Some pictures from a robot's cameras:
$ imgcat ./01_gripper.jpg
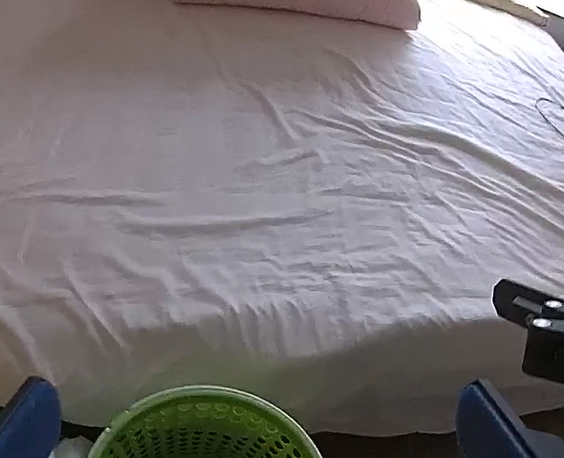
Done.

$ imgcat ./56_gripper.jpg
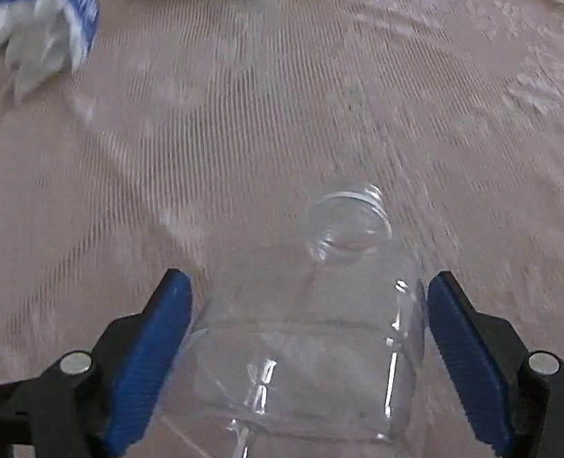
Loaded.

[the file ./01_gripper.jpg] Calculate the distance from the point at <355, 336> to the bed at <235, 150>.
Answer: 36.7 cm
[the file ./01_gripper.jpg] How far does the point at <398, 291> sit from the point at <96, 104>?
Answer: 59.5 cm
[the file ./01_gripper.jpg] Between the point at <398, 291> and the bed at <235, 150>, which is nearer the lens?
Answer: The point at <398, 291>
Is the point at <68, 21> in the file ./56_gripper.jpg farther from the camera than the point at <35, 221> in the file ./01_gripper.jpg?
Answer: Nope
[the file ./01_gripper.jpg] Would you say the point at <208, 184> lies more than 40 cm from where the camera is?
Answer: Yep
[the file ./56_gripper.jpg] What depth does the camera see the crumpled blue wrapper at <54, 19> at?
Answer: 19.7 cm
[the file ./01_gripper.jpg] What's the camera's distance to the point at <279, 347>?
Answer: 59.8 cm
